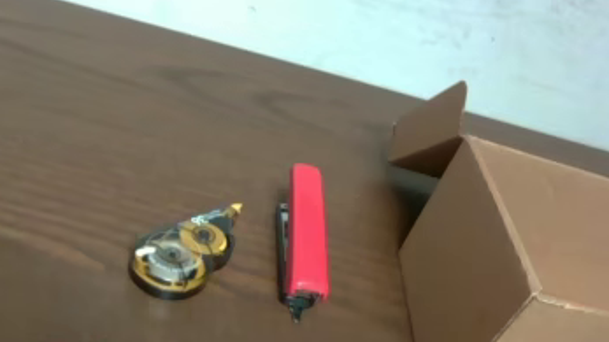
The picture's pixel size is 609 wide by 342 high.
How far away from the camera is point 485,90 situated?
65.7 cm

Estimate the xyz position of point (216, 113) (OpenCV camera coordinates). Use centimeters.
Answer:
(-7.5, -4.8, 48.5)

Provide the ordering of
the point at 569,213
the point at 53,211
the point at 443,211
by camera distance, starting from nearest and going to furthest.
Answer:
the point at 53,211
the point at 443,211
the point at 569,213

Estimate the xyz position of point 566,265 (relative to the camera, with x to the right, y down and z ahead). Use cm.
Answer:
(18.0, 6.7, 40.7)

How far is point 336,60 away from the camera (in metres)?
0.624

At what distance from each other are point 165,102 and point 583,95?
46.6 centimetres

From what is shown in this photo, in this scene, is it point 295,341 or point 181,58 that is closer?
point 295,341

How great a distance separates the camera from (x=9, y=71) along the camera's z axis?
43.3cm

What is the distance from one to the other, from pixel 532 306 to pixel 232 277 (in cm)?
16.4

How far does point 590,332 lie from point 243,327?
0.168m

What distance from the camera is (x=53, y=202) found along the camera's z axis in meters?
0.334

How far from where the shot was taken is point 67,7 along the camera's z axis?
555mm

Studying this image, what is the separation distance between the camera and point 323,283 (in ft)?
1.026

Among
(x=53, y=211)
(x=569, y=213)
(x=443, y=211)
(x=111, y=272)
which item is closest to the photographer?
(x=111, y=272)

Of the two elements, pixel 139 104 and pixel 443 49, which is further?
pixel 443 49

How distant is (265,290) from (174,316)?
61 millimetres

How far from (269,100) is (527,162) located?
245mm

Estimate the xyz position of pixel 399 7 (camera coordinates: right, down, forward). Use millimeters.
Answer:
(92, -161, 599)

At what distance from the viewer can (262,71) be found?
0.581 metres

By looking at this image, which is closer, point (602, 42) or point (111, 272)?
point (111, 272)

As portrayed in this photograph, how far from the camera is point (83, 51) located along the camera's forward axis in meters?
0.494

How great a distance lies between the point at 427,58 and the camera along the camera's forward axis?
2.069 ft

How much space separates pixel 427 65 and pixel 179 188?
1.153ft
